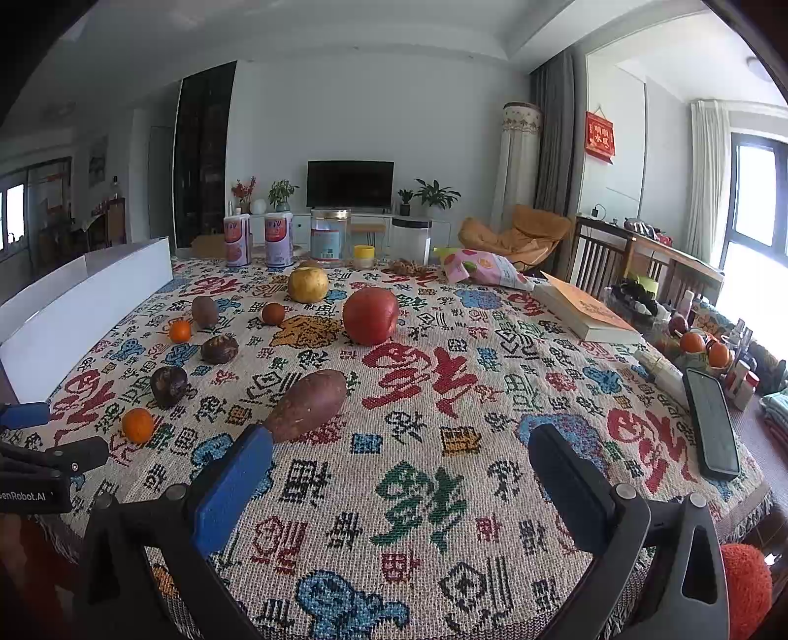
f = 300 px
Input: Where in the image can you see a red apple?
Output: column 370, row 315
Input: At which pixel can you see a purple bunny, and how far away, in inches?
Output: no purple bunny in this image
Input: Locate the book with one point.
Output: column 586, row 309
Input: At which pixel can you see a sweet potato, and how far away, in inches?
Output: column 308, row 403, 8.4 inches
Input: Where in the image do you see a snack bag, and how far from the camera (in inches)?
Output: column 485, row 268, 23.1 inches
